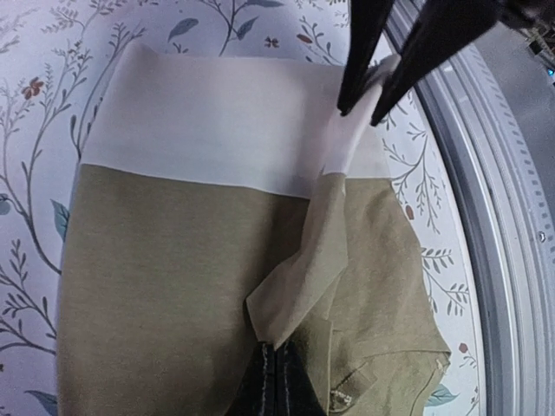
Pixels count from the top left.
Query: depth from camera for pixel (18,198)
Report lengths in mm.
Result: Roughly 96 millimeters.
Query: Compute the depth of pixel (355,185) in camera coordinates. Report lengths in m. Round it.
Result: Depth: 0.14 meters.
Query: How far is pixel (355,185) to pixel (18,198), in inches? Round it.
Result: The distance is about 6 inches.
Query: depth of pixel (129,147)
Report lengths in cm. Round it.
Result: 11 centimeters from the camera.
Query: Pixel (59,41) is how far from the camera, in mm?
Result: Close to 125 millimeters.
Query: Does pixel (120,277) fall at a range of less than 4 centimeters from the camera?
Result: No
